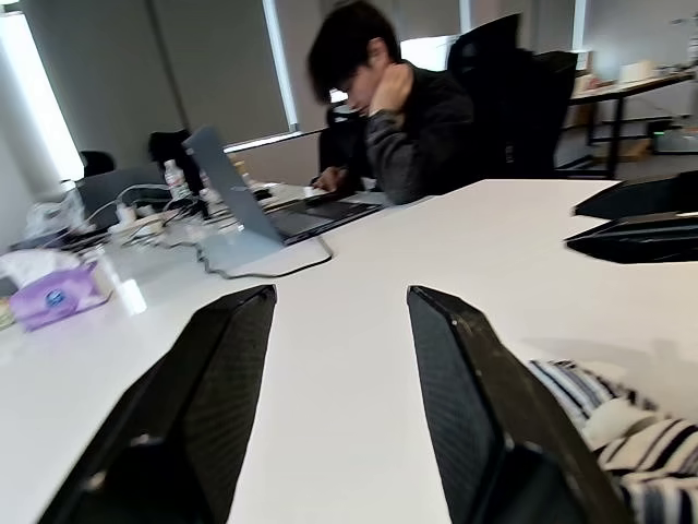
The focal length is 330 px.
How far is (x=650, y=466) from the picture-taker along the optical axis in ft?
0.524

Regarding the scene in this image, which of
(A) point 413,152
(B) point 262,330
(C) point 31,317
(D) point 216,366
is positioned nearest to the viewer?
(D) point 216,366

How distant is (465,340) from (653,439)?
0.185 m

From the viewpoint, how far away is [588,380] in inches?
8.11

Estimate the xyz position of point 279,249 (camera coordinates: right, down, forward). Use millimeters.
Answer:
(-148, -63, 680)

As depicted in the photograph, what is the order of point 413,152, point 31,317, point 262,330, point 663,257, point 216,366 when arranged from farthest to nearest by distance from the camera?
point 413,152 → point 31,317 → point 663,257 → point 262,330 → point 216,366

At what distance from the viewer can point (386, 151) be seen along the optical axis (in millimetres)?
773

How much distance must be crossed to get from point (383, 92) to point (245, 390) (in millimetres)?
872

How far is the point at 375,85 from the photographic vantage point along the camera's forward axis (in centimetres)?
82.7

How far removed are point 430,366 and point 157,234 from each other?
4.039 feet

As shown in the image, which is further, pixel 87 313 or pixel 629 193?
pixel 87 313

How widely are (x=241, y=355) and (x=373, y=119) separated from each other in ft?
2.679

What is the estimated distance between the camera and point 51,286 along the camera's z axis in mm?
525

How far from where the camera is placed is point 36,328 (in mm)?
521

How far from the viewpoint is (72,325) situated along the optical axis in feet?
1.760

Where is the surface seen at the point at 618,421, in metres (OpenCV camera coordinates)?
(0.149, 0.079, 0.184)

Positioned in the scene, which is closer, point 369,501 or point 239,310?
point 239,310

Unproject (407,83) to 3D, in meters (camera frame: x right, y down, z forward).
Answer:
(0.136, -0.478, 0.805)

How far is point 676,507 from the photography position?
5.17 inches

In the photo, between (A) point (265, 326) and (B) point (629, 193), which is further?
(B) point (629, 193)

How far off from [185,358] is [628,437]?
225mm

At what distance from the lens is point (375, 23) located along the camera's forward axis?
31.44 inches
